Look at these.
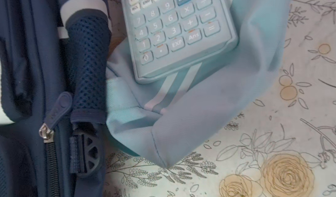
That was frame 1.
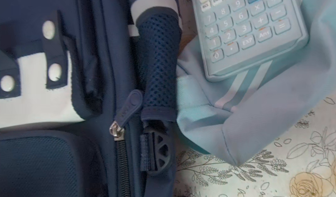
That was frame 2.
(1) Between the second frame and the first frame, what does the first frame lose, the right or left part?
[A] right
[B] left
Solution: [B] left
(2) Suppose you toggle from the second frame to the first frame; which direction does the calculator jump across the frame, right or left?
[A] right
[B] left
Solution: [B] left
